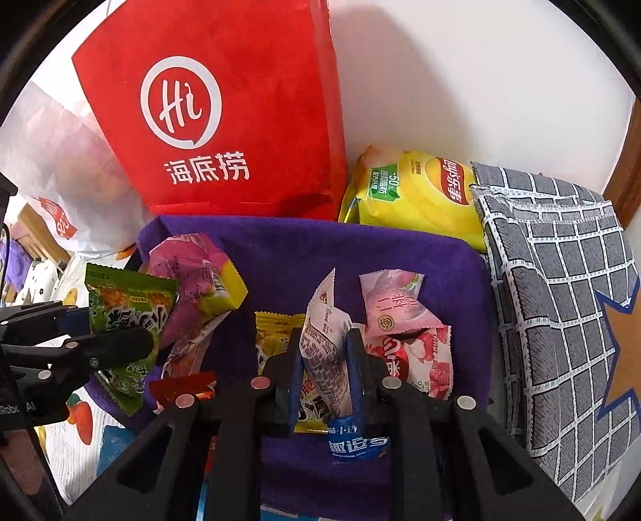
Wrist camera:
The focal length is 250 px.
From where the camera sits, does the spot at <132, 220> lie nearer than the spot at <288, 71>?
no
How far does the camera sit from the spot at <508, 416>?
5 inches
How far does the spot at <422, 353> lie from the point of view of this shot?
6 inches
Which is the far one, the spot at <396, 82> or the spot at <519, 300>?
the spot at <396, 82>
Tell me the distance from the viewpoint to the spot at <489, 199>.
6 inches
